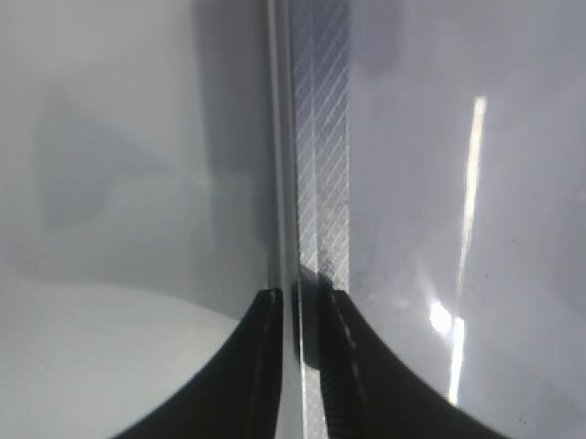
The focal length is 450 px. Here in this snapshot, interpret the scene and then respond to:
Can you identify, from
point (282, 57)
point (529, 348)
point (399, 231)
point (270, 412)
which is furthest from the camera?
point (529, 348)

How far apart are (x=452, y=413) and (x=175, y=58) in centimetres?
8.5

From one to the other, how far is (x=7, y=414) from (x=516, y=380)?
0.161 meters

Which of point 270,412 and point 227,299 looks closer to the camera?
point 270,412

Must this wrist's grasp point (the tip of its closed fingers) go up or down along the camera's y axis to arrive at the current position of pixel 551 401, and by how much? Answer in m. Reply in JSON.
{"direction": "down", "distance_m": 0.042}

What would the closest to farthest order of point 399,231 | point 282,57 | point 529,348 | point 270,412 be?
point 270,412 < point 282,57 < point 399,231 < point 529,348

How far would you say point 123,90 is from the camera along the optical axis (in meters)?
0.095

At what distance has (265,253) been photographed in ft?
0.392

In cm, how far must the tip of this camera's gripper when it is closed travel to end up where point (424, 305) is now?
4.5

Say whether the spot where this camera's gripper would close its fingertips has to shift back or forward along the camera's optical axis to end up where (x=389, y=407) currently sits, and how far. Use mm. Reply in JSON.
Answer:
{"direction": "back", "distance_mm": 52}

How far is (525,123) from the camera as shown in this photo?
0.450 ft

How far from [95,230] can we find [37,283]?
16 millimetres

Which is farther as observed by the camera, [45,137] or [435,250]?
[435,250]

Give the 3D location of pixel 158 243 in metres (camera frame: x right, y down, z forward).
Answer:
(-0.032, 0.009, 0.106)

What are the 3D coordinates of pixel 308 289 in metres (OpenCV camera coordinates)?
(0.004, 0.023, 0.122)

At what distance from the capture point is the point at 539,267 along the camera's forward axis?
0.511 feet

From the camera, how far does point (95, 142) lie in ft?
0.314

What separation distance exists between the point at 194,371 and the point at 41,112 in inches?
2.89

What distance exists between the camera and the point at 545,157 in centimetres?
14.3

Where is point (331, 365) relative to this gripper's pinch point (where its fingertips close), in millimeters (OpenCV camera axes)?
(5, -1, -24)

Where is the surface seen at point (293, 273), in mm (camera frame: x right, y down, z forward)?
(0, 19, 121)

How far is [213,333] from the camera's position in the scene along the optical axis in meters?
0.118

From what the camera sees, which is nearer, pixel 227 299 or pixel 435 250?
pixel 227 299

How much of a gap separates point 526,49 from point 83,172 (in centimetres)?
12.2

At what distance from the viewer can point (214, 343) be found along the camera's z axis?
120 mm

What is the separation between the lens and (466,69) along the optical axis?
12.4 centimetres
